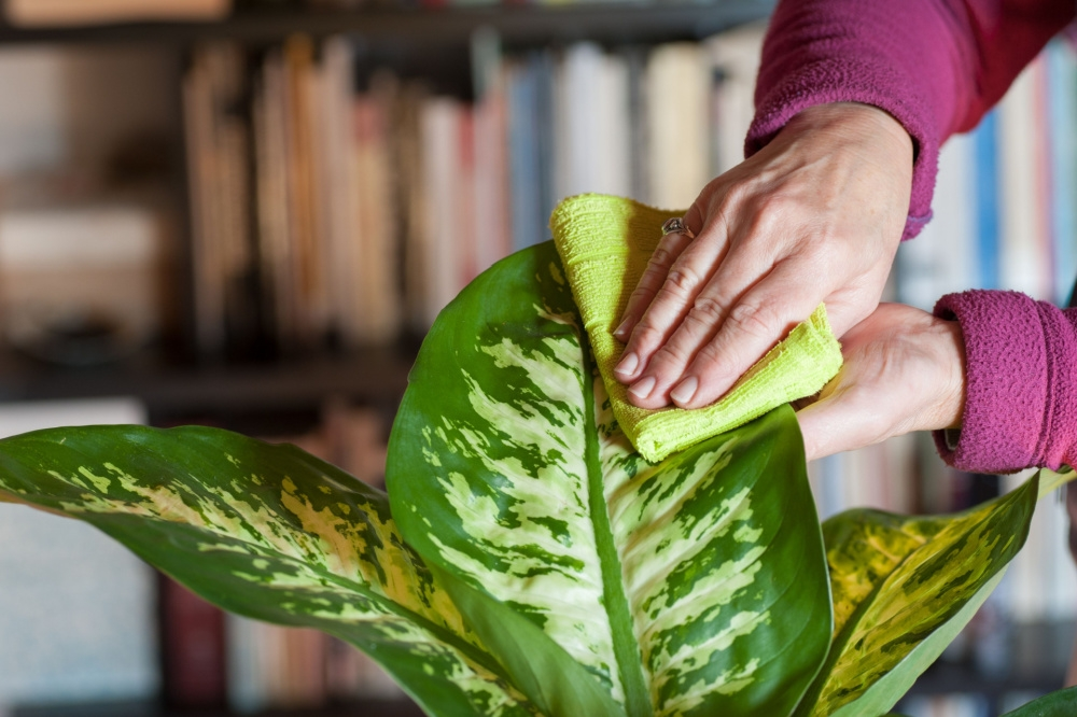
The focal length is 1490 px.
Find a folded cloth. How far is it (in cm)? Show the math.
Location: (602, 301)
Opposite edges: (550, 222), (766, 411)
Size in pixels = √((766 - 550)² + (411 - 222)²) = 287 px
Actual size ≈ 14.0 cm
Distance = focal length · actual size / size in pixels = 1490 · 14.0 / 287 = 72.7 cm
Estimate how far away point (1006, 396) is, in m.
0.712
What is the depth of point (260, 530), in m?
0.632
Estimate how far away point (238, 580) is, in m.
0.587
